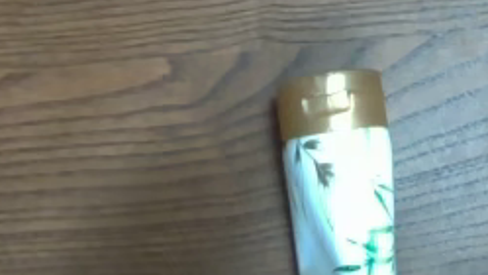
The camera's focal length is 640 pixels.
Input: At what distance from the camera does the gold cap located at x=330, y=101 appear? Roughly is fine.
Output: 0.27m
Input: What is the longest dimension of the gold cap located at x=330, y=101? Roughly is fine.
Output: 0.04m
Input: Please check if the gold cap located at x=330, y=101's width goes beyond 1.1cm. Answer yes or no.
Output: yes
